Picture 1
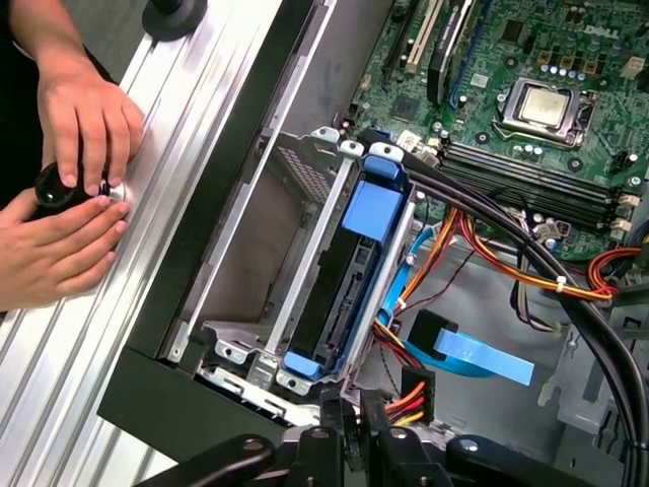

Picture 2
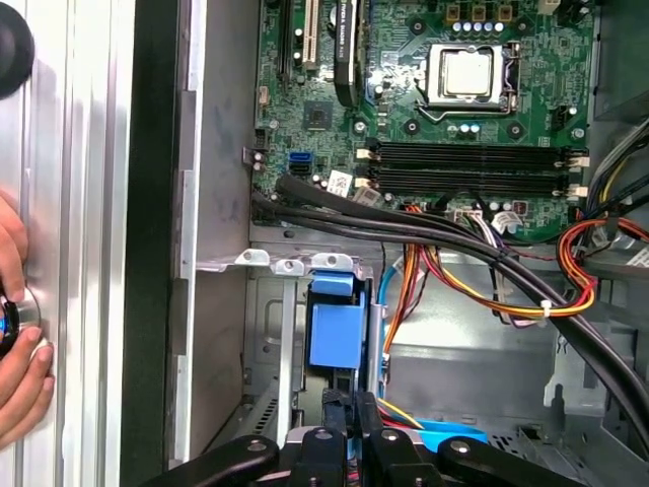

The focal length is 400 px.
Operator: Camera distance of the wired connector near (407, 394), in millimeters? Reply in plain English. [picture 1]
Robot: It's about 185 mm away.
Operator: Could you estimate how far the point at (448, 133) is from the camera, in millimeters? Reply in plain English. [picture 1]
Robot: Approximately 346 mm.
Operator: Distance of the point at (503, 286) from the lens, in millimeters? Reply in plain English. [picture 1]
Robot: The point at (503, 286) sits about 332 mm away.
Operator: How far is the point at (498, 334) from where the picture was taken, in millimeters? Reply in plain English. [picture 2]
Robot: Approximately 315 mm.
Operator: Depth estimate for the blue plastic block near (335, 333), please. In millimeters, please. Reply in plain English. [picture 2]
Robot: 169 mm, roughly.
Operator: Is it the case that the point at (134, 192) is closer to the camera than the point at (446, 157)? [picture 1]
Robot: no
